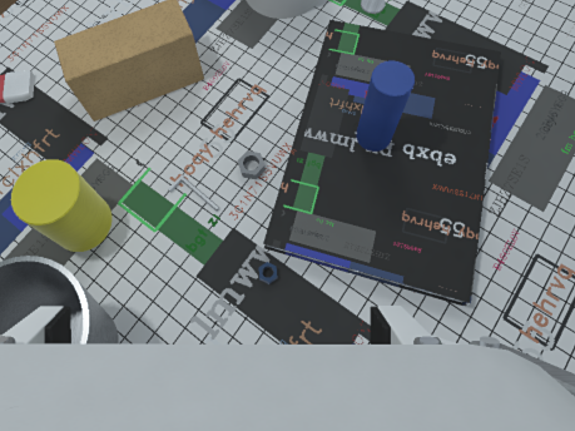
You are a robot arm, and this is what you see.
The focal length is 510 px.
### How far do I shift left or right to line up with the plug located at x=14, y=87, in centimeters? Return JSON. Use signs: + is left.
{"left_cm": 20.2}

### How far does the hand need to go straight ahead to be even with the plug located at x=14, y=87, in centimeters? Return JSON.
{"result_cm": 29.4}

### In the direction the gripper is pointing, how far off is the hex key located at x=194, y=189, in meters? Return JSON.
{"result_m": 0.242}

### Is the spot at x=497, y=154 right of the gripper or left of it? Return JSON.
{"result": "right"}

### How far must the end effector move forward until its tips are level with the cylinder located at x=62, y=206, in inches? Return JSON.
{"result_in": 6.7}

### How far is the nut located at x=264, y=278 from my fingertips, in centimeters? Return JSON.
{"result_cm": 20.8}

